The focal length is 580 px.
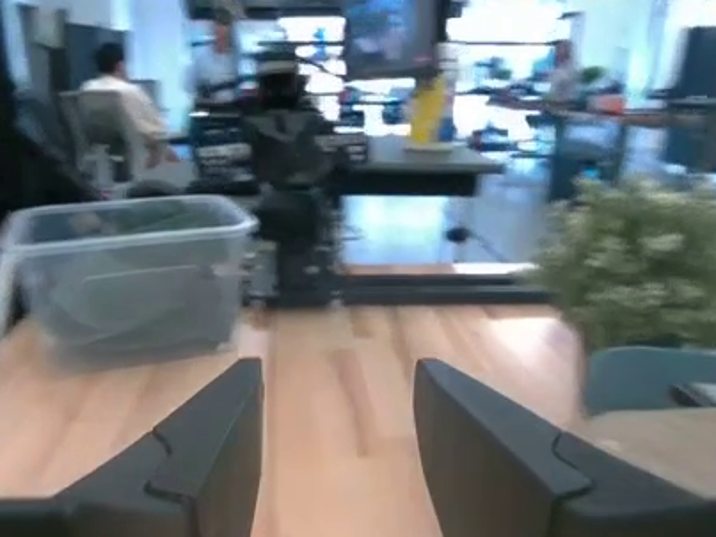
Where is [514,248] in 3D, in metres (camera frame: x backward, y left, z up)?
(-3.898, -1.001, 0.130)

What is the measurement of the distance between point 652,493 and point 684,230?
467mm

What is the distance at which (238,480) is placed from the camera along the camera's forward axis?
7.6 centimetres

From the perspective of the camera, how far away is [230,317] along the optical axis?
633 millimetres

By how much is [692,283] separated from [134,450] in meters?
0.487

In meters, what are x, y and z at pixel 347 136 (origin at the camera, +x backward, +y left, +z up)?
(-0.613, 0.014, 0.139)

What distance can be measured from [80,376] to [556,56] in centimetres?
512.0

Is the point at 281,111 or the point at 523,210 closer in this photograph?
the point at 281,111

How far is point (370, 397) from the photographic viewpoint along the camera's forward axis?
57.1 cm

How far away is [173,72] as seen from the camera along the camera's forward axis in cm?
489.1

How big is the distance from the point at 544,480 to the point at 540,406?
1.775 feet

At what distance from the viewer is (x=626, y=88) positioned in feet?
15.827

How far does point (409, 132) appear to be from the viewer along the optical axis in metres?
1.255

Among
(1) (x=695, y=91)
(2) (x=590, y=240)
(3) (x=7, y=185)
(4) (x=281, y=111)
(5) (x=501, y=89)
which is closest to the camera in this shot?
(2) (x=590, y=240)

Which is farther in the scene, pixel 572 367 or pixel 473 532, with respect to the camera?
pixel 572 367

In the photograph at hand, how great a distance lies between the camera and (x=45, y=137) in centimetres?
69.9

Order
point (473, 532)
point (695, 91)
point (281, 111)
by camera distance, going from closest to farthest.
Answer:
point (473, 532) → point (281, 111) → point (695, 91)

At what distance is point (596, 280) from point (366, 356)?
0.260 meters

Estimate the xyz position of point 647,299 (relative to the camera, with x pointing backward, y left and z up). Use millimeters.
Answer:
(-462, -217, -24)

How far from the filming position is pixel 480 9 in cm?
505.9

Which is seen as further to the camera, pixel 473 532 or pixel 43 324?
pixel 43 324

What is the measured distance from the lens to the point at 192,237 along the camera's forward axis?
56.3 centimetres

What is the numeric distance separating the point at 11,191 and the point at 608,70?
5019 millimetres
